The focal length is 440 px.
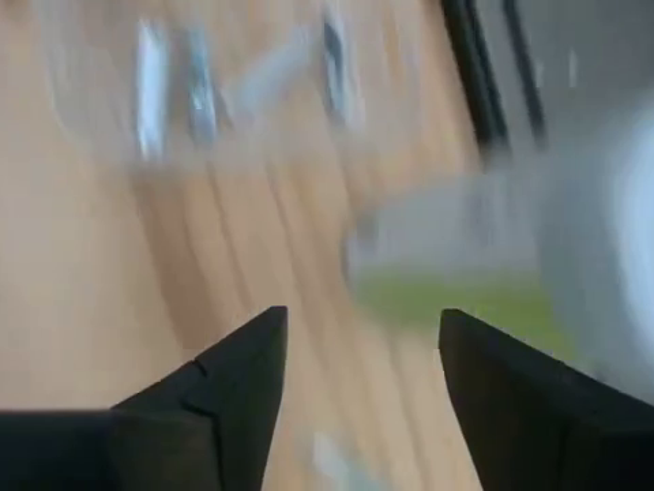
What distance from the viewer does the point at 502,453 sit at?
76mm

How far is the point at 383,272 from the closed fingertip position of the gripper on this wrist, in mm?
142

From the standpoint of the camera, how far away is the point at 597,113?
17.13 inches

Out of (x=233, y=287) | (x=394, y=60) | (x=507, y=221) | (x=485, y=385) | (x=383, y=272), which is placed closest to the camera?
(x=485, y=385)

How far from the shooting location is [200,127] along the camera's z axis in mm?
301

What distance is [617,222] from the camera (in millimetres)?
135

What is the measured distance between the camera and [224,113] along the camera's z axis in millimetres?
307

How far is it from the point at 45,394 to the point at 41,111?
0.550 feet

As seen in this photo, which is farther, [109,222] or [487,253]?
[109,222]

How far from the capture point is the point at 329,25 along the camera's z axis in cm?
34.2

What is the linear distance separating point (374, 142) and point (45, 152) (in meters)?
0.22

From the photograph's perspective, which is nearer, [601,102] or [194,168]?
[194,168]

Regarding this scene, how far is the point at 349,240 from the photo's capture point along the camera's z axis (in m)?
0.32

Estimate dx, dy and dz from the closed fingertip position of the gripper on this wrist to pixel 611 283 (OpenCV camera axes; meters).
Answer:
(0.075, -0.008, 0.024)

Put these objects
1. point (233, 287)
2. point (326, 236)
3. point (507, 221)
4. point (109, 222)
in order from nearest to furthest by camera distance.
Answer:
1. point (507, 221)
2. point (109, 222)
3. point (233, 287)
4. point (326, 236)

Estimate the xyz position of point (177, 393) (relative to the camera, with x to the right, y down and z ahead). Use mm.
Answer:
(-22, 21, 64)

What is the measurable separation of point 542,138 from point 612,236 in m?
0.30

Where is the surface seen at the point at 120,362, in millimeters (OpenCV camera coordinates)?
(-126, 71, 270)

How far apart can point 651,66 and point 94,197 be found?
55.8cm

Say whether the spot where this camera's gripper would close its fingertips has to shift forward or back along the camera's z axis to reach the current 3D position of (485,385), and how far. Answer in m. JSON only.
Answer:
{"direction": "back", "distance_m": 0.028}

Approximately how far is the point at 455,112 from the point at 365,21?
10.5 cm

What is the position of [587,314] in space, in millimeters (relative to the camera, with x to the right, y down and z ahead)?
(83, 22, 139)

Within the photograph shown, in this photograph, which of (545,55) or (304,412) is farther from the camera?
(545,55)

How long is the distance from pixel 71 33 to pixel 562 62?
0.42m

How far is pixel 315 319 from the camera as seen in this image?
318 mm

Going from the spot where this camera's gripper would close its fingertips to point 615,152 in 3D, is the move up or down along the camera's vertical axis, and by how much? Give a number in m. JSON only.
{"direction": "up", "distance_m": 0.050}

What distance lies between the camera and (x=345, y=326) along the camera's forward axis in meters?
0.33
